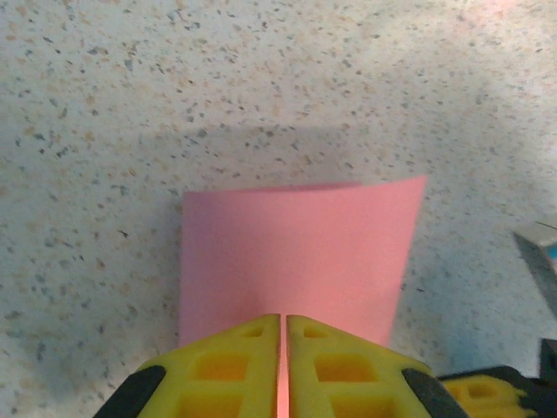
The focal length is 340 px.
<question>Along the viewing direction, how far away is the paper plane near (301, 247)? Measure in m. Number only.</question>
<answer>0.139</answer>
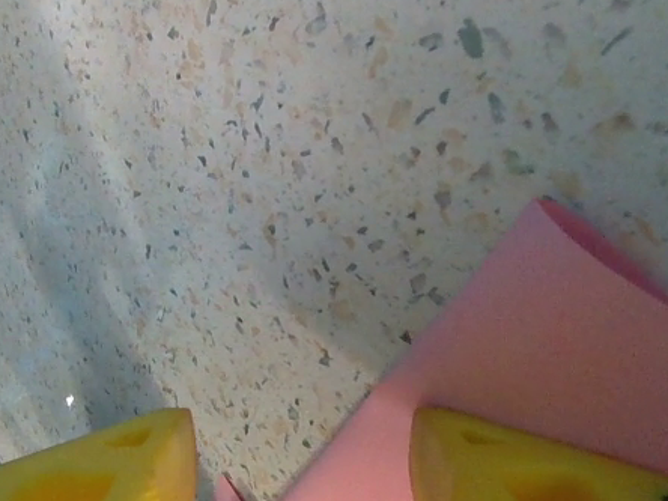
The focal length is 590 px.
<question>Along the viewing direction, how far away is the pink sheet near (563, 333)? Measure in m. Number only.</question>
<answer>0.076</answer>
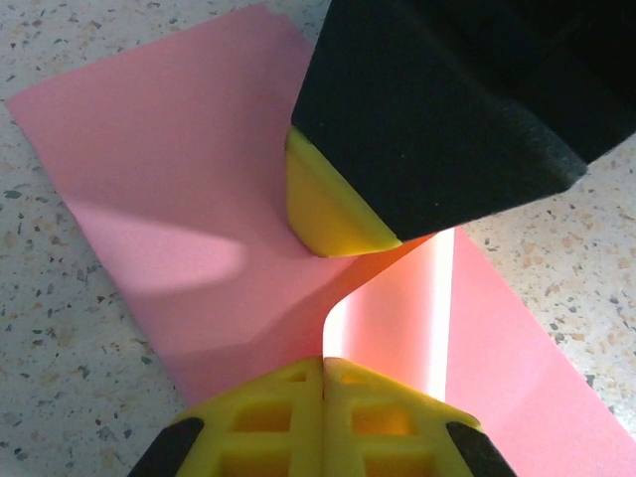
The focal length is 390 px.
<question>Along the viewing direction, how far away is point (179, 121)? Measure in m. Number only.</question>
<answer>0.131</answer>
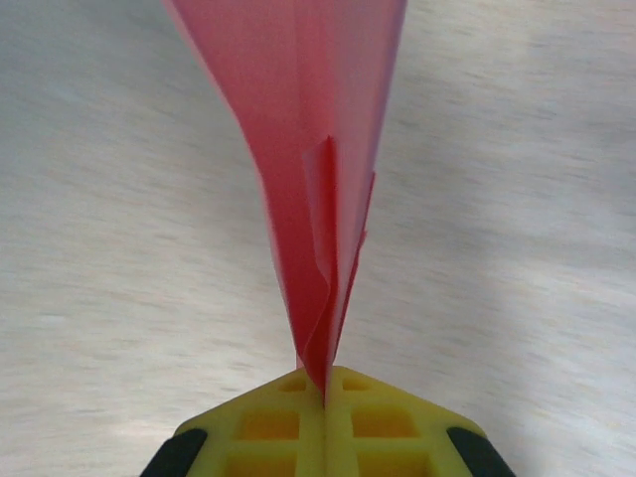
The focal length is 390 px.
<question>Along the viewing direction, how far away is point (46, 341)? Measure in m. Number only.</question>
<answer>0.265</answer>
